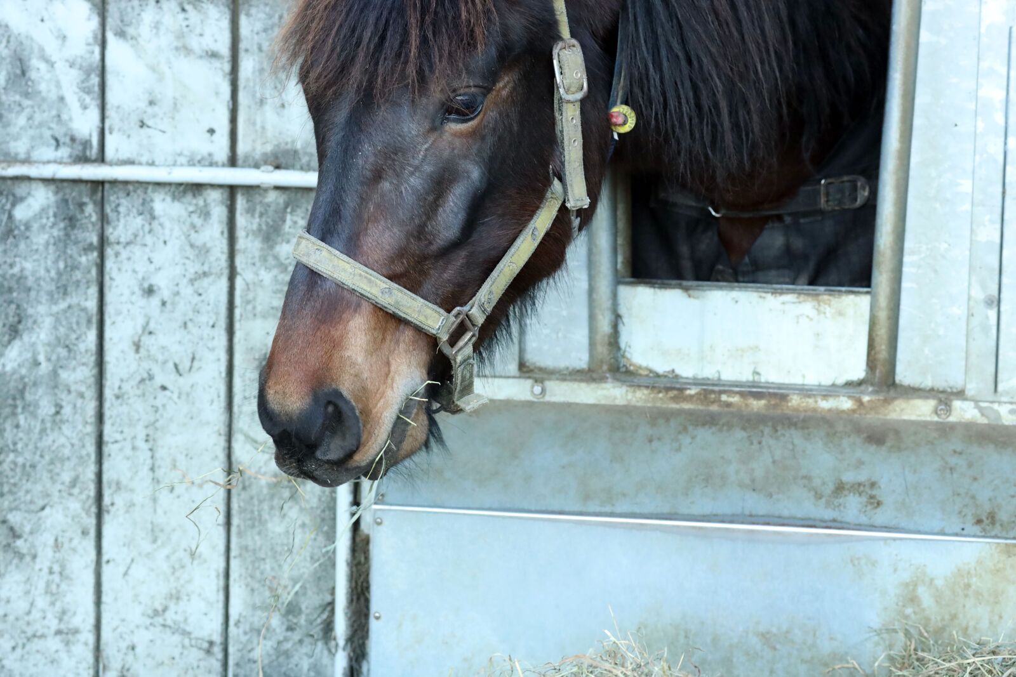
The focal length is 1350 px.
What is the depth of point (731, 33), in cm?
128.2
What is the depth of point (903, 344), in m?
1.378
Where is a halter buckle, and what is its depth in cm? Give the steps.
Position in the image: (570, 70)
Opposite edges: (565, 40), (574, 101)
Apparent span = √((574 − 565)² + (101 − 40)²) = 62 px
True span ≈ 5.5 cm
Depth = focal length × true span ÷ apparent span = 1350 × 5.5 ÷ 62 = 119.8 cm
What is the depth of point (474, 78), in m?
1.140
